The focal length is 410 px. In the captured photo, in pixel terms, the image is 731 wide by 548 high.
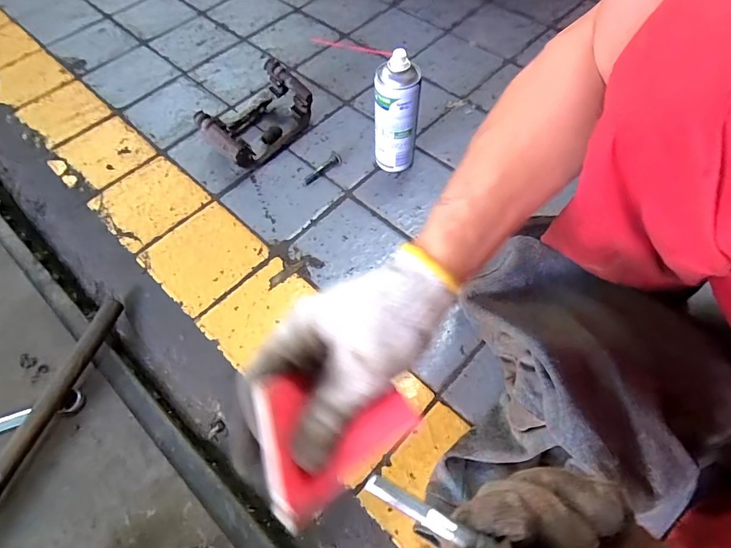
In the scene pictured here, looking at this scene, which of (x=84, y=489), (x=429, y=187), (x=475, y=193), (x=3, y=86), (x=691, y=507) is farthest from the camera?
(x=3, y=86)

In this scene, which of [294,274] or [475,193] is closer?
[475,193]

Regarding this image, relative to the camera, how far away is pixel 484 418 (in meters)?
0.49

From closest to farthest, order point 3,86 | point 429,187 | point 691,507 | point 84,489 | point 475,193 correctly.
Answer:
point 475,193 < point 691,507 < point 84,489 < point 429,187 < point 3,86

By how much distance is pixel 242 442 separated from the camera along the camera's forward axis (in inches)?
10.11

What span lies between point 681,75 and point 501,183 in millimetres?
112

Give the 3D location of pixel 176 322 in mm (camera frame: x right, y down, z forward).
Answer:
(-263, 67, 576)

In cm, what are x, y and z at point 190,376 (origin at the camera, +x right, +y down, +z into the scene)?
(-23.2, 13.6, 54.9)

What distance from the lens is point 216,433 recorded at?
20.75 inches

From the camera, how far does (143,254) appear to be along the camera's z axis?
2.049 ft

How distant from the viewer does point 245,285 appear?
598 millimetres

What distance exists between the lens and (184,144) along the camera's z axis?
0.75m

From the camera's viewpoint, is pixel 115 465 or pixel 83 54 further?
pixel 83 54

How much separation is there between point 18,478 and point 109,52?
31.77 inches

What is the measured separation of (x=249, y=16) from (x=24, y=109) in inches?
19.58

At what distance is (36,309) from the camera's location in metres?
0.61

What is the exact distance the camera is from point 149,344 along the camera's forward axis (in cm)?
58.0

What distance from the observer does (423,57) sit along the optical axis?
851 mm

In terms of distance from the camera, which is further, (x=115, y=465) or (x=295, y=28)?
(x=295, y=28)

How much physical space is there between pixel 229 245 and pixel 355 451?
46.2cm

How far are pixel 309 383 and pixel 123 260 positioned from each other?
51.0 centimetres

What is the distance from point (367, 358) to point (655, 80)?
20.9cm

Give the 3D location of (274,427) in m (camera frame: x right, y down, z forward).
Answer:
(-0.051, 0.087, 0.234)
